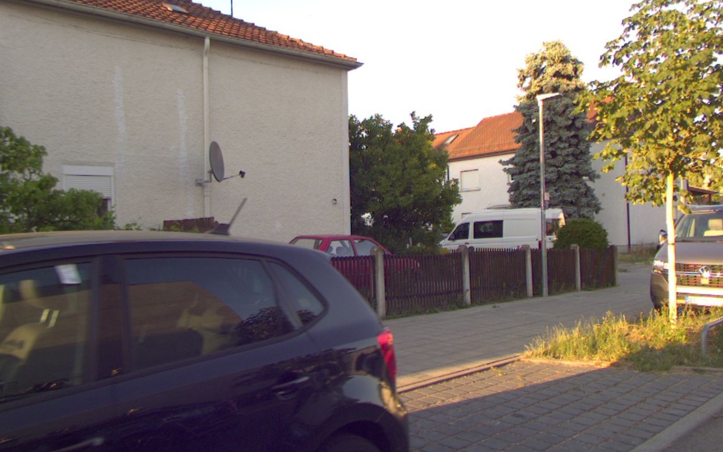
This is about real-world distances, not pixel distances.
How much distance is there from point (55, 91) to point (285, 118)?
534 cm

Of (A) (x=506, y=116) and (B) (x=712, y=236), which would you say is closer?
(B) (x=712, y=236)

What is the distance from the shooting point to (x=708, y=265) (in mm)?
10044

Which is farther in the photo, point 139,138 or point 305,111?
point 305,111

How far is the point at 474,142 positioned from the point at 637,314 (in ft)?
97.4

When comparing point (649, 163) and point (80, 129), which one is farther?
point (80, 129)

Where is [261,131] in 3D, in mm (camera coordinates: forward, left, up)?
(14131, 2380, 2143)

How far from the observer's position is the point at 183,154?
12728 millimetres

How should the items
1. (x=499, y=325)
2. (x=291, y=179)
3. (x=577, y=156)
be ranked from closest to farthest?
(x=499, y=325)
(x=291, y=179)
(x=577, y=156)

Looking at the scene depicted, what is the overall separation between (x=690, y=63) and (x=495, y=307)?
556cm

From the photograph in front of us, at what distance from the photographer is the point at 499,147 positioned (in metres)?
36.8

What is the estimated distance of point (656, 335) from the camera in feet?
27.0

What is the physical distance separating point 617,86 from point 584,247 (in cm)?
937

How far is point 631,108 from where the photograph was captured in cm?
778

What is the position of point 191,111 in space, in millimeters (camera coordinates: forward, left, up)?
(12844, 3693, 2399)

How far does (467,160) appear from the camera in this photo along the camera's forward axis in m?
38.8

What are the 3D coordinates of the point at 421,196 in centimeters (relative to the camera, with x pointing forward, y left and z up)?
(1675, -161, 76)

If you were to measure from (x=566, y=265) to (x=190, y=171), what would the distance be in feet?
31.1

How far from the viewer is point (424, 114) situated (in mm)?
17480

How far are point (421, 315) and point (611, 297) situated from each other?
5.42 meters

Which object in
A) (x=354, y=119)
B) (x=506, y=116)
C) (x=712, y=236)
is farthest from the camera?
(x=506, y=116)

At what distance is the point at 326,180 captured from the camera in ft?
50.7

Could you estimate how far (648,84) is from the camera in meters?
7.84
